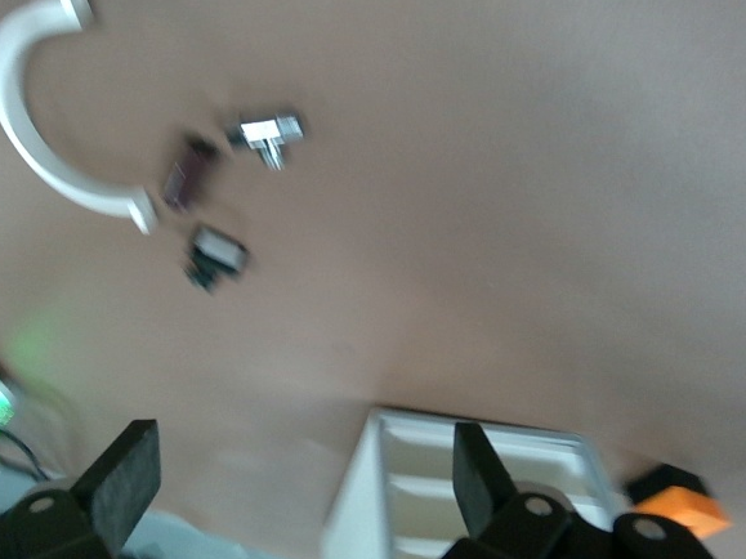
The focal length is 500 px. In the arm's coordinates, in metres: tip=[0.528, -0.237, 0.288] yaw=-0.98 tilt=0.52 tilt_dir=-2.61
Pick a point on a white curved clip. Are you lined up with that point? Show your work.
White curved clip: pixel (63, 13)
Going straight down, the gripper lands at: (333, 130)
Gap right in the picture ≈ -0.185 m
Gap up in the picture ≈ 0.094 m
Picture right, in the arm's axes = (cos(yaw), sin(yaw)) = (cos(-0.98), sin(-0.98)) = (0.557, -0.830)
Picture up, in the arm's axes = (-sin(yaw), cos(yaw)) = (0.830, 0.557)
Move = gap right × picture right + gap up × picture up = -0.185 × (0.557, -0.830) + 0.094 × (0.830, 0.557) = (-0.025, 0.206) m
Goal = tip + move = (0.528, -0.237) + (-0.025, 0.206) = (0.503, -0.031) m
Distance to move = √((-0.025)² + 0.206²) = 0.208 m
Lined up (within 0.02 m)? 0.208 ≥ 0.02, so no
